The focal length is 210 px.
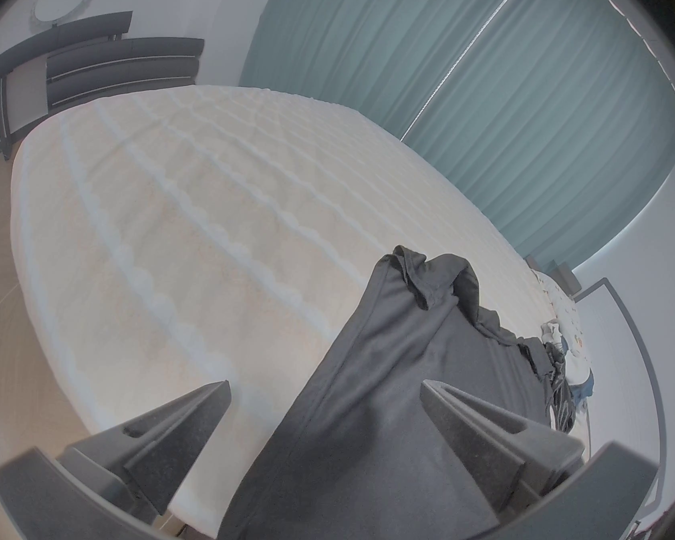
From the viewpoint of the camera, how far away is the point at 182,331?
10.9 centimetres

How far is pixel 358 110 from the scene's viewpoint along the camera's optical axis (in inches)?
52.45

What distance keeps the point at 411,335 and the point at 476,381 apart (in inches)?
4.86

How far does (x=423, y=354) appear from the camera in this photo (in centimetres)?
19.0

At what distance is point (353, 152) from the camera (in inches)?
18.29

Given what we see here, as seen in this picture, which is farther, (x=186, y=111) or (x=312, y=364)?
(x=186, y=111)

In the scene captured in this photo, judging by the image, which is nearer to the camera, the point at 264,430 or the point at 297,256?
the point at 264,430

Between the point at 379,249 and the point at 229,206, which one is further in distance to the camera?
the point at 379,249

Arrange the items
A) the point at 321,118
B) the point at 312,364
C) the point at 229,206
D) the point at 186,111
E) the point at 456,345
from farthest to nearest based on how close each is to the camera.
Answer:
the point at 321,118
the point at 186,111
the point at 456,345
the point at 229,206
the point at 312,364

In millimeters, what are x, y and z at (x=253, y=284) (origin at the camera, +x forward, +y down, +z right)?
(154, 11, -66)

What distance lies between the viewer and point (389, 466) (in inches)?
4.35

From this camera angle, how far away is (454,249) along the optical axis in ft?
1.35

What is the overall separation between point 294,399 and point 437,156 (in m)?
1.64

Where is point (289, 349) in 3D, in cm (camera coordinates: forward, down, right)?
(13.8, 5.6, -3.3)

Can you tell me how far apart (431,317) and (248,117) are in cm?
47.5

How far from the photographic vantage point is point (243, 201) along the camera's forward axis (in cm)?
20.3

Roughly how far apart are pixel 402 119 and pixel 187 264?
1.63 meters

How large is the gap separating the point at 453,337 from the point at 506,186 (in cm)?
154.2

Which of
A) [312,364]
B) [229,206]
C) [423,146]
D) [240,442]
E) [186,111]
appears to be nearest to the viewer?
[240,442]

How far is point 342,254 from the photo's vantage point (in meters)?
0.23

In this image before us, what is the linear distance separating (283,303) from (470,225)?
2.402 ft

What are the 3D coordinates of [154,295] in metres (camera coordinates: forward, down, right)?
(0.110, 0.016, -0.124)

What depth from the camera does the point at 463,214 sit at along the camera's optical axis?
69.6 cm
